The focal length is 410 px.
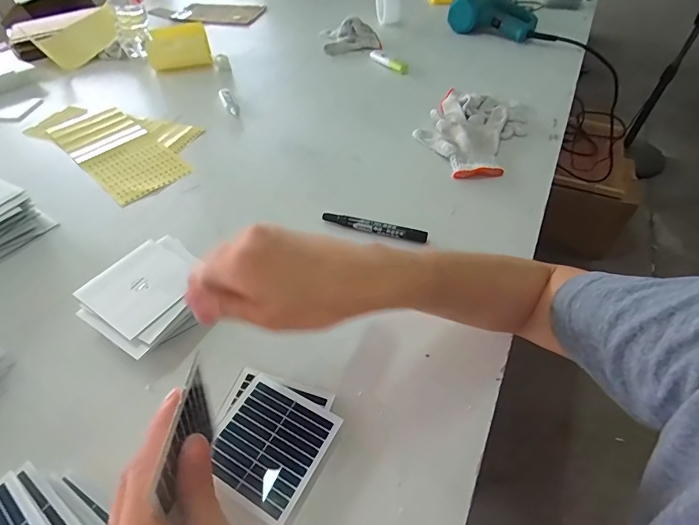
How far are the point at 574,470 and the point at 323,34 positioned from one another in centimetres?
125.7

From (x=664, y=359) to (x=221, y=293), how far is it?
0.259 meters

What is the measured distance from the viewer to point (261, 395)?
1.169 feet

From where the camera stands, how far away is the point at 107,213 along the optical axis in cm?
55.2

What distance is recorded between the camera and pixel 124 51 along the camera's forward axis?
91.9 cm

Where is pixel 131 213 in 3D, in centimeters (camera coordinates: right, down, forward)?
(-29.2, -6.6, 54.8)

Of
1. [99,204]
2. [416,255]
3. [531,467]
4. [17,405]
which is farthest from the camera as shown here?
[531,467]

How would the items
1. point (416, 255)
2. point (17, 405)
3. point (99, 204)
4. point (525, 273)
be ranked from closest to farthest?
point (416, 255) < point (525, 273) < point (17, 405) < point (99, 204)

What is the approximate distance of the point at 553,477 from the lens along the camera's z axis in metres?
1.027

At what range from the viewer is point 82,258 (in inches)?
19.52

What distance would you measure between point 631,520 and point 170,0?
2044 mm

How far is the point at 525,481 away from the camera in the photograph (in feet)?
3.416

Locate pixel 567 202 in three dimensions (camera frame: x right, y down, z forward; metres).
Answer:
(0.707, -0.194, 1.303)

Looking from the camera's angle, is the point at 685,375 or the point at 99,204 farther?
the point at 99,204

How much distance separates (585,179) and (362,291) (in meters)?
1.255

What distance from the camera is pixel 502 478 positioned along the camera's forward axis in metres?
1.055

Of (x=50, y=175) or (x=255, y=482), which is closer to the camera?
(x=255, y=482)

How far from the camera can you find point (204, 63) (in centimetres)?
88.5

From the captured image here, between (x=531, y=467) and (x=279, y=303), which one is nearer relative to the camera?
(x=279, y=303)

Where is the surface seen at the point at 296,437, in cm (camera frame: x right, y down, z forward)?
(-4.3, 14.2, 33.0)

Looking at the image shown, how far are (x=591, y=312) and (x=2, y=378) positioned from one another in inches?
20.35

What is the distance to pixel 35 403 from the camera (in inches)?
14.87

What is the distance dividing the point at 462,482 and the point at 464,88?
0.943 m
